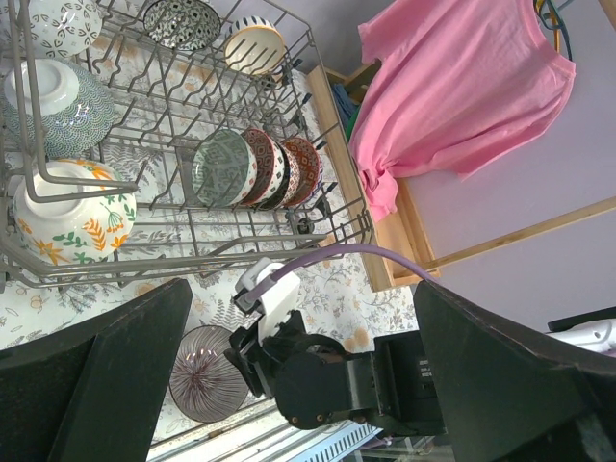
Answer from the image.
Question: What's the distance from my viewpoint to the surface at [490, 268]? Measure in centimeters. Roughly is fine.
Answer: 88

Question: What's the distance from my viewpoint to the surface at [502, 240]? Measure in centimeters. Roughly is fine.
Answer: 73

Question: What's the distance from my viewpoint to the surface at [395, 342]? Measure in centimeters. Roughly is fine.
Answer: 33

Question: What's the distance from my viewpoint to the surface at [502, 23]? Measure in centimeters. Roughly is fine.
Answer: 68

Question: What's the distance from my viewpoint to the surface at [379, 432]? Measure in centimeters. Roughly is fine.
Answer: 69

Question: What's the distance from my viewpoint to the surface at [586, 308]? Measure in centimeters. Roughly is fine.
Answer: 75

